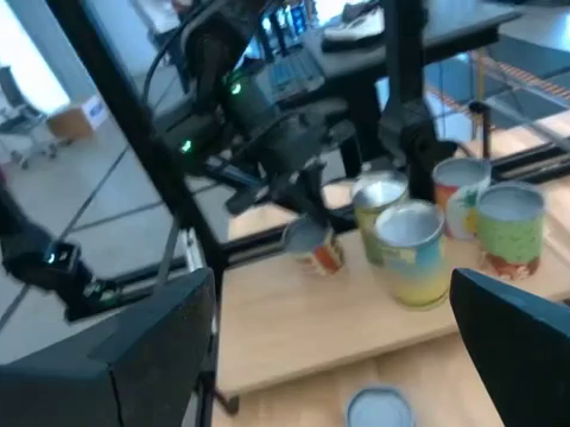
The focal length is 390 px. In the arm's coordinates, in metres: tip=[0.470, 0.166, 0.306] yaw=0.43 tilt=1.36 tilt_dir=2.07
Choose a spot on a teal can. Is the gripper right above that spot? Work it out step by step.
Teal can: pixel (377, 407)
Spot straight below the gripper: below the picture
Gap right in the picture ≈ -0.025 m
Gap up in the picture ≈ 0.125 m
Picture right, in the arm's axes = (cos(yaw), sin(yaw)) = (cos(0.43), sin(0.43)) = (0.909, 0.417)
Picture up, in the arm's axes = (-sin(yaw), cos(yaw)) = (-0.417, 0.909)
Move = gap right · picture right + gap up · picture up = -0.025 · (0.909, 0.417) + 0.125 · (-0.417, 0.909) = (-0.075, 0.103) m
Goal = tip + move = (0.470, 0.166) + (-0.075, 0.103) = (0.395, 0.269) m
Distance to move = √((-0.075)² + 0.103²) = 0.127 m
Lined up (within 0.02 m)? 0.127 ≥ 0.02, so no
